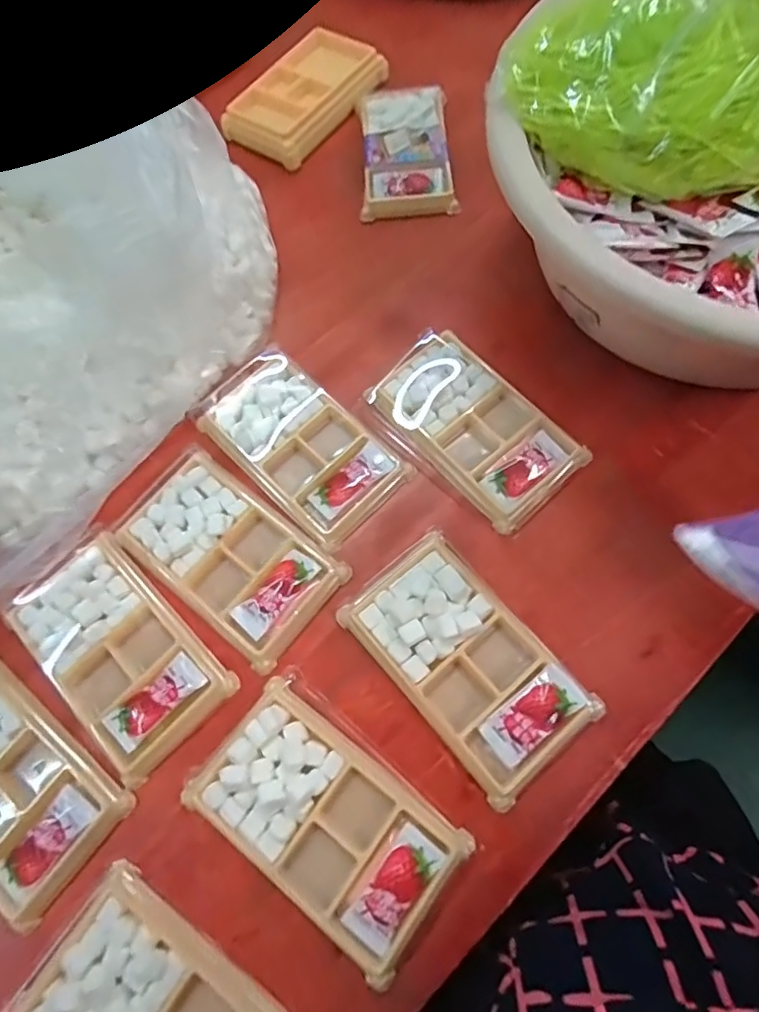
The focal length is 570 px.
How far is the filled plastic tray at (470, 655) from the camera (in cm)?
32.3
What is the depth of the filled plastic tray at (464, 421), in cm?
37.8
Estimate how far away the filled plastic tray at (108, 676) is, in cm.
34.0
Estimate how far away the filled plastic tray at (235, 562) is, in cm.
35.9
